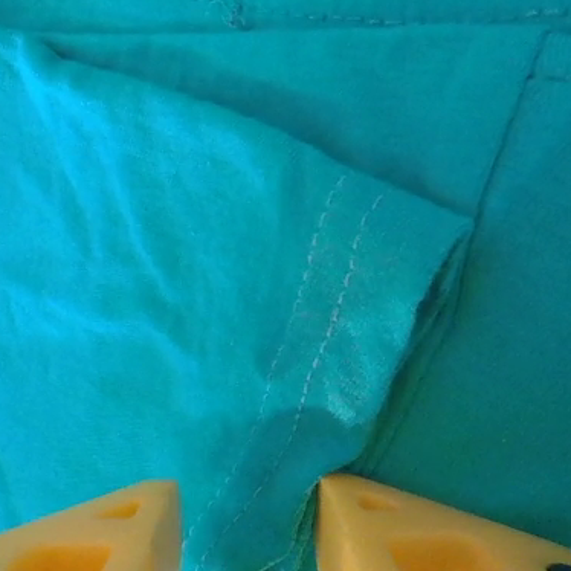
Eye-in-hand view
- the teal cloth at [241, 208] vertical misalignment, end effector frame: 1.6 in up
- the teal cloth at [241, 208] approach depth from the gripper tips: 0.8 in
